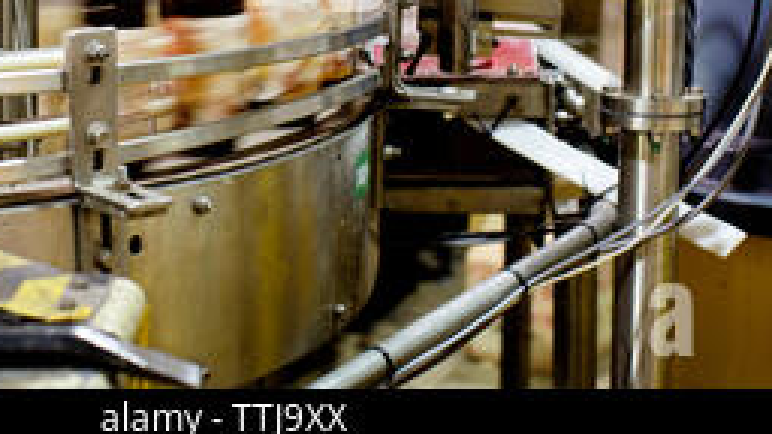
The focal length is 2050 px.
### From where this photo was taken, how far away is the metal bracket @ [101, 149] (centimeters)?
Approximately 147.8 centimeters.

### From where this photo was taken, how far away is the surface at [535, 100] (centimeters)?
Approximately 191.4 centimeters.

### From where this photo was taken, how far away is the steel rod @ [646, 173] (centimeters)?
Approximately 163.6 centimeters.

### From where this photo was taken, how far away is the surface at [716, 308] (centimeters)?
Approximately 197.5 centimeters.

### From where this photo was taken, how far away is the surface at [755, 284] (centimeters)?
Approximately 196.6 centimeters.

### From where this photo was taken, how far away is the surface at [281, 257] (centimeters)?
Approximately 160.0 centimeters.

